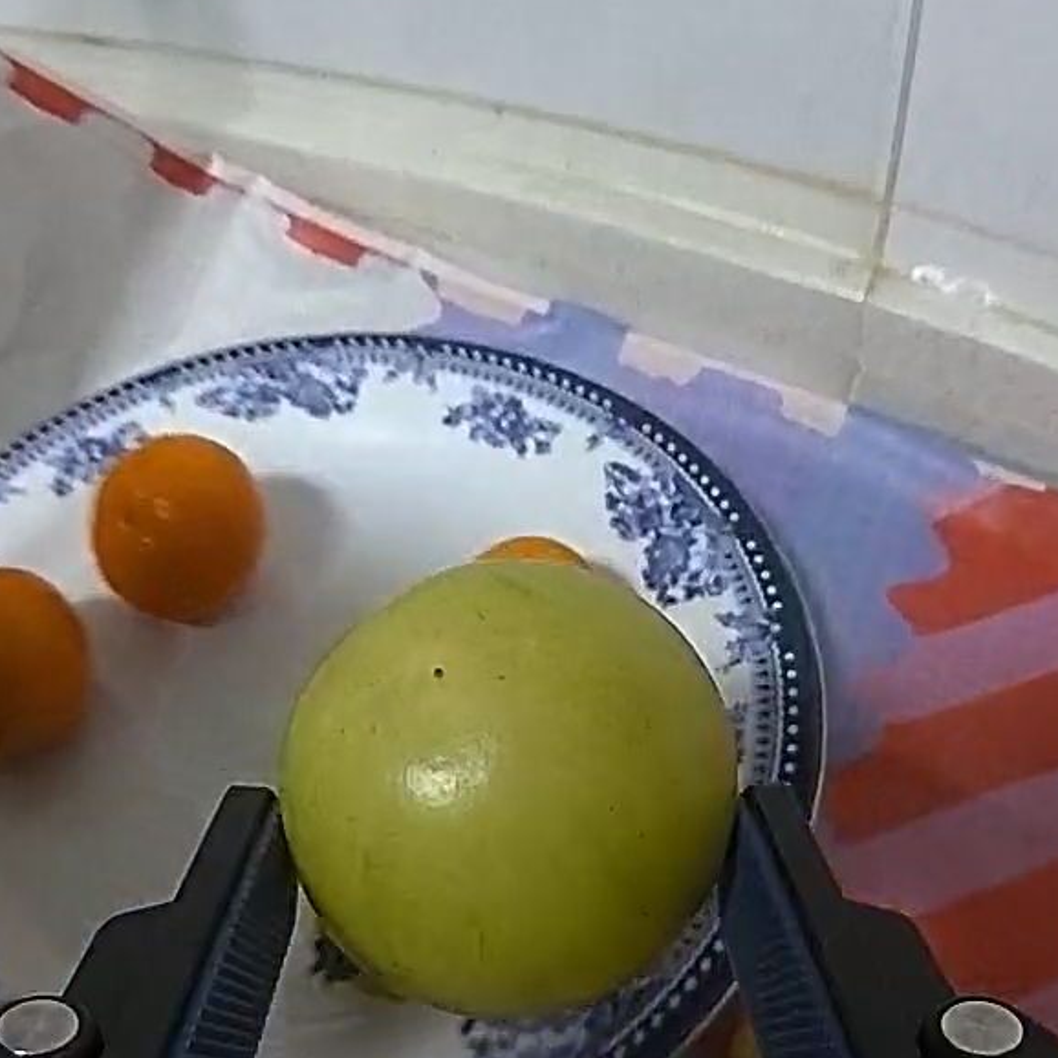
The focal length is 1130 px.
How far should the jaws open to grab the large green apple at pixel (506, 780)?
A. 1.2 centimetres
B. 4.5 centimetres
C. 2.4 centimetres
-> B
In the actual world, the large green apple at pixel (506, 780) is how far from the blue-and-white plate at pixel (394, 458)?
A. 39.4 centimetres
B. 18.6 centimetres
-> B
